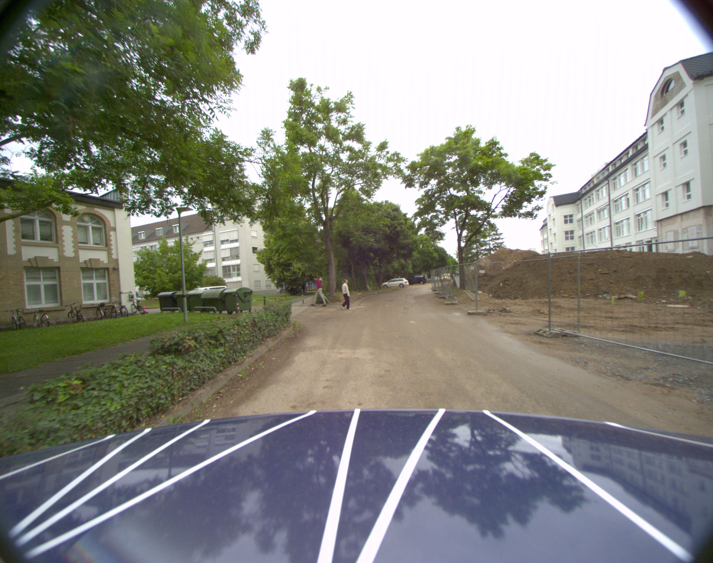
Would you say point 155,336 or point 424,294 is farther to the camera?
point 424,294

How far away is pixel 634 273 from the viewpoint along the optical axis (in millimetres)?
11739

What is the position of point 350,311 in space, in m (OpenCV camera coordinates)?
(-0.42, 1.45, 13.44)

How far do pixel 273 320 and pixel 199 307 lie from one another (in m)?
9.69

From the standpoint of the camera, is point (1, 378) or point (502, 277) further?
point (502, 277)

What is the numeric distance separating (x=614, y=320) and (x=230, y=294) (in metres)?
15.4

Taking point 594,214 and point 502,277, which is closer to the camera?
point 502,277

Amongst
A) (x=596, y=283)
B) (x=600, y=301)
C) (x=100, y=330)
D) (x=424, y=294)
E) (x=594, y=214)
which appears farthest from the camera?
(x=594, y=214)

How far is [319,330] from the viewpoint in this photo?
889cm

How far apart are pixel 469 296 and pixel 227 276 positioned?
43216 mm

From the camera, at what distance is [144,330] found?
30.5 feet

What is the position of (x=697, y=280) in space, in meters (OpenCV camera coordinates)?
(13.62, -0.15, 10.05)

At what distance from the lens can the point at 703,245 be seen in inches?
869

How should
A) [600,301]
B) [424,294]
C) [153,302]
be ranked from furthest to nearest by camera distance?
[153,302], [424,294], [600,301]

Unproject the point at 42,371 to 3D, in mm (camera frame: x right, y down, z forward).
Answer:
(-6298, 1740, 4997)

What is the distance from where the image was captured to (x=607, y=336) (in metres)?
6.29

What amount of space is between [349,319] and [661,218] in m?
37.6

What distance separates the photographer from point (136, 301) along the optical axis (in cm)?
1752

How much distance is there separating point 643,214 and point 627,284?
39249 millimetres

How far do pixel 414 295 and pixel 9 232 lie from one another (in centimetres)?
2448

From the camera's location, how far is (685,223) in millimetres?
24018

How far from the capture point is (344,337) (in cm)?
753

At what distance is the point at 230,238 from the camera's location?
4499 cm
